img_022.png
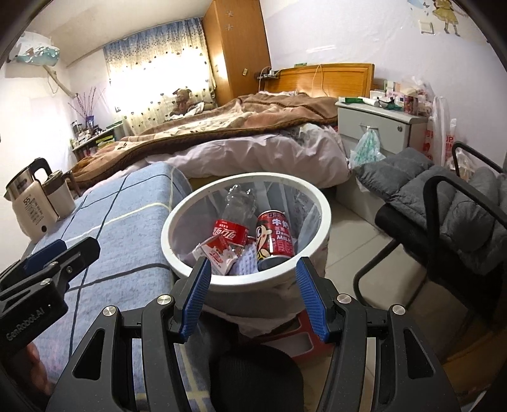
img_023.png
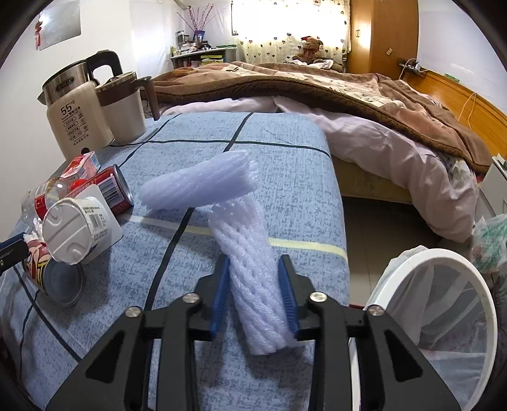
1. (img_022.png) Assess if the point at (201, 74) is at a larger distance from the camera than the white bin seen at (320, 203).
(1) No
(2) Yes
2
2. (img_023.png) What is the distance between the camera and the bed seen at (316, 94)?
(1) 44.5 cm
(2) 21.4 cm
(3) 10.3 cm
1
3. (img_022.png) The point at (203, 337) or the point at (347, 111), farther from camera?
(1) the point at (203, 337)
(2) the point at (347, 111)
2
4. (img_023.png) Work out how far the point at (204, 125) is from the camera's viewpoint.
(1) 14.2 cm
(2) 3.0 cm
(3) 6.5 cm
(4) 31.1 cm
4
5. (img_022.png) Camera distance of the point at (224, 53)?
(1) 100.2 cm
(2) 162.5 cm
2
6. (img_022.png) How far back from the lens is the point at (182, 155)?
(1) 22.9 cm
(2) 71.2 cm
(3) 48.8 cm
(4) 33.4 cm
2
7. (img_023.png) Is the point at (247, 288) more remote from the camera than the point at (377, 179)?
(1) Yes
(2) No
2
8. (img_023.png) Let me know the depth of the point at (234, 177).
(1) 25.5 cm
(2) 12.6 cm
2
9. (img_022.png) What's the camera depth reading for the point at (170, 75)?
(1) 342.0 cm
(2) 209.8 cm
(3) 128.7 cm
2
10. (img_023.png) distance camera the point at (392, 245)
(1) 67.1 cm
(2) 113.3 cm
1
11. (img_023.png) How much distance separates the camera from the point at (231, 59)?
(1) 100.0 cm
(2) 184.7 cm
2
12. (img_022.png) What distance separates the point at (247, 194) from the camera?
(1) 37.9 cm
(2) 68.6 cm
1
